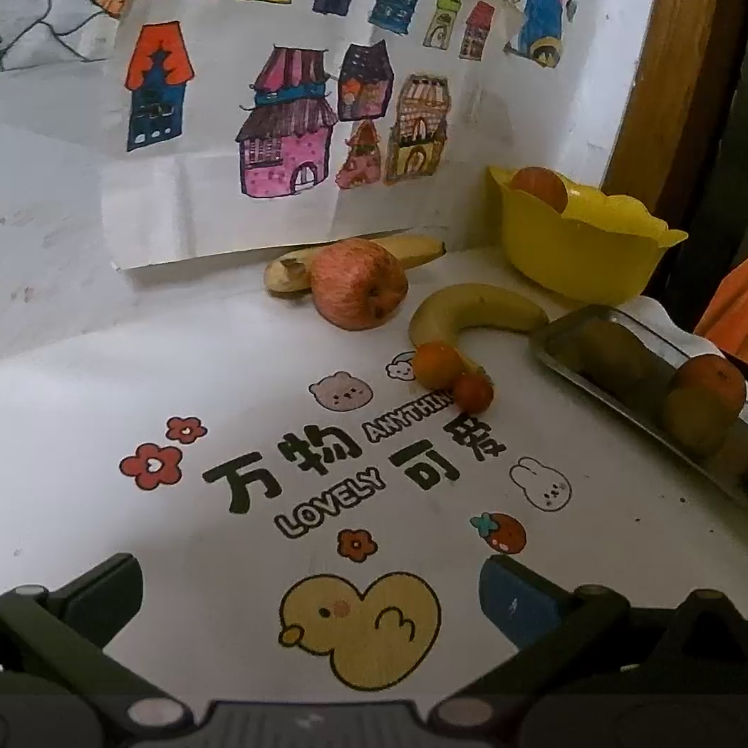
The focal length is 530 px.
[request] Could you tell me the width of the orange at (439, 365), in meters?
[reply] Best guess: 0.032 meters.
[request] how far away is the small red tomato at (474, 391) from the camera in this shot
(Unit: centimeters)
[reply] Around 31.9 centimeters.
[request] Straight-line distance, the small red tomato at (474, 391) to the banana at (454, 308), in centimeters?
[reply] Looks like 9.0 centimeters.
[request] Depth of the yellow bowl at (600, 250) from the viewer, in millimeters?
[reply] I'd say 410 millimeters.
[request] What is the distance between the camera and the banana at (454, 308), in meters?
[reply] Estimated at 0.378 meters.
